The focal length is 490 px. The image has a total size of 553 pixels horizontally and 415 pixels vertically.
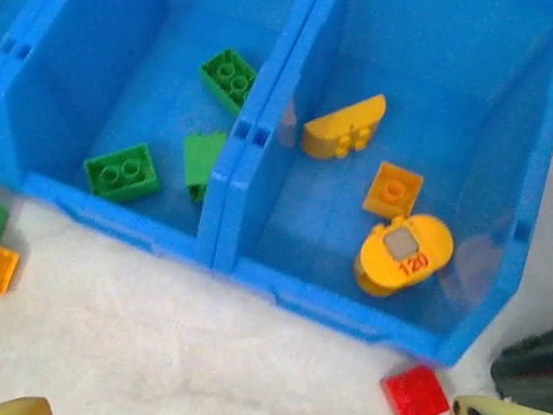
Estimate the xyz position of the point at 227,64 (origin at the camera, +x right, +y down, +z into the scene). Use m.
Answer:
(-0.038, -0.111, 0.388)

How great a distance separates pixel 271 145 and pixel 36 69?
0.151 m

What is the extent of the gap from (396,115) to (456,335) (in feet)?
0.636

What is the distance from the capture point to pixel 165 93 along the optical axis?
1.321 ft

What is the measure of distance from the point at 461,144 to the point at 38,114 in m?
0.309

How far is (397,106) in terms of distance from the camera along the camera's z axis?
1.329 ft

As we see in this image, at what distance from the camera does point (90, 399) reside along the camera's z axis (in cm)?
31.8

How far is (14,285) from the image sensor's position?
0.344 m

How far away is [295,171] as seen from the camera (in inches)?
15.02

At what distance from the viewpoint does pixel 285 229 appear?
1.196ft

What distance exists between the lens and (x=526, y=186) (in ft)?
0.871

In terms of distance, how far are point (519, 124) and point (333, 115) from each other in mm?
119

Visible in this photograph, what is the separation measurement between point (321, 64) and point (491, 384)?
0.246m

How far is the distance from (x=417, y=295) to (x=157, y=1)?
30.6 centimetres

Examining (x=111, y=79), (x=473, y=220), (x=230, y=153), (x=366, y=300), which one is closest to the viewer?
(x=230, y=153)

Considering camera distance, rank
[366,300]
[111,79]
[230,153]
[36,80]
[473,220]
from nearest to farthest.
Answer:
[230,153] < [36,80] < [473,220] < [366,300] < [111,79]

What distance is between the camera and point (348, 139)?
361 mm

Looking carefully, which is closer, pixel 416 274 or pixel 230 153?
pixel 230 153

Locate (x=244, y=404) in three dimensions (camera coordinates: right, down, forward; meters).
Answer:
(-0.022, 0.132, 0.321)

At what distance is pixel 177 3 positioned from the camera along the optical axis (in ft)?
1.395

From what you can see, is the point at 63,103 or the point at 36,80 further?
the point at 63,103

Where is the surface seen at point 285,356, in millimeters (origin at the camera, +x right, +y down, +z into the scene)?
(6, 103, 333)

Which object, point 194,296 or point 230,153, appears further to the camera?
point 194,296
